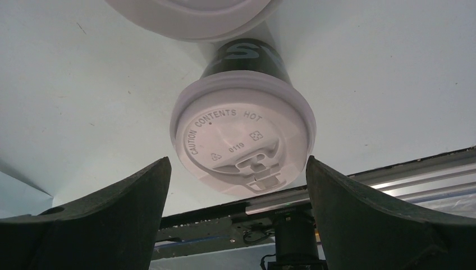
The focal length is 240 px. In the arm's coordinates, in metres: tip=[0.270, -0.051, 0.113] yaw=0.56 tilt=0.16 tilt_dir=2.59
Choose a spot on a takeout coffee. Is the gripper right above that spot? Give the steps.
Takeout coffee: pixel (242, 138)
Where the gripper would land: (237, 161)
Offset right in the picture ≈ 0.002 m
Offset up in the picture ≈ 0.021 m
Picture right, in the arm's axes = (cos(yaw), sin(yaw)) = (cos(0.56), sin(0.56)) = (0.847, 0.531)
Picture up, in the arm's axes = (-sin(yaw), cos(yaw)) = (-0.531, 0.847)
Move = offset right × picture right + offset up × picture up = 0.002 × (0.847, 0.531) + 0.021 × (-0.531, 0.847) = (-0.009, 0.019) m
Goal = tip + move = (0.270, -0.051) + (-0.009, 0.019) = (0.261, -0.032) m
Distance to move = √((-0.009)² + 0.019²) = 0.021 m
Lined up (within 0.02 m)? 0.021 ≥ 0.02, so no
